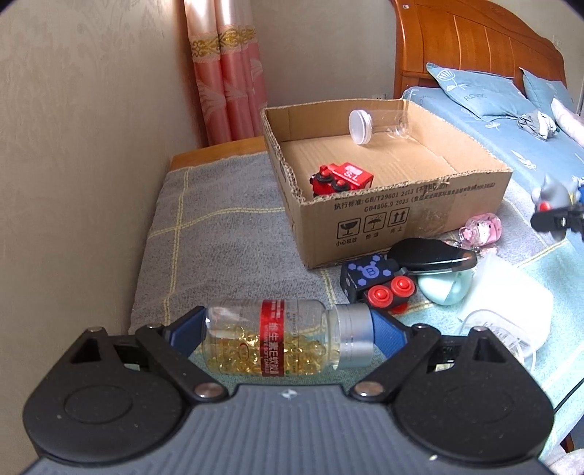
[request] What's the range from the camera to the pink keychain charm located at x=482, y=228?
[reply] 0.233 metres
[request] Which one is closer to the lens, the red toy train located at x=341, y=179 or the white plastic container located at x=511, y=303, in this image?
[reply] the white plastic container
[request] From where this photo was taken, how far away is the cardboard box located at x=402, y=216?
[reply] 0.222 metres
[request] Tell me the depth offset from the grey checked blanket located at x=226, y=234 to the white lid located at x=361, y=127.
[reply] 0.084 metres
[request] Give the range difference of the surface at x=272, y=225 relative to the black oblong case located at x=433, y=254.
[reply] 0.084 metres
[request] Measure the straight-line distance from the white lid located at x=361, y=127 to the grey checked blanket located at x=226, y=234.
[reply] 0.251 metres
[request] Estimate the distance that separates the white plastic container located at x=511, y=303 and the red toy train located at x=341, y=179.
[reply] 0.198 metres
